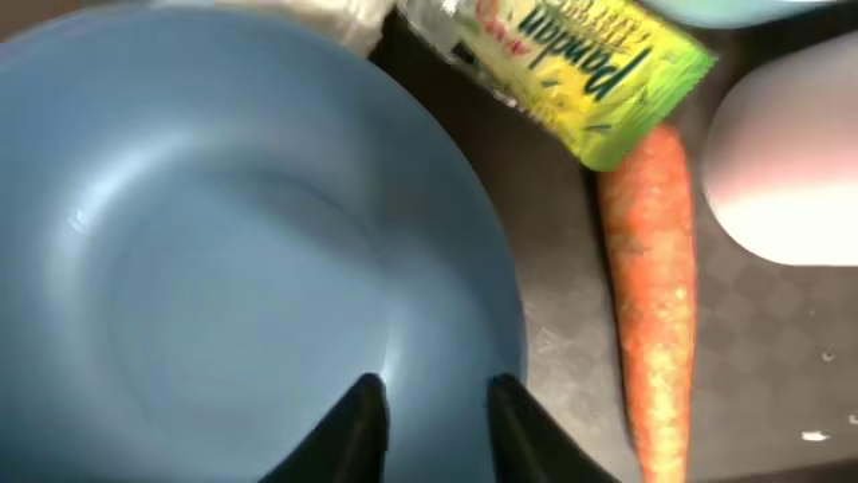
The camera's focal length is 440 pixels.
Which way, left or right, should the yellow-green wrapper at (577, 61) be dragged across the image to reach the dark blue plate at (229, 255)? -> left
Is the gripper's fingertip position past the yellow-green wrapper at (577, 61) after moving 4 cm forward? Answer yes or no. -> no
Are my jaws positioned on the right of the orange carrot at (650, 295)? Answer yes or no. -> no
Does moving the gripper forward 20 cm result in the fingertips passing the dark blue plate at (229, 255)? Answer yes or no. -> yes
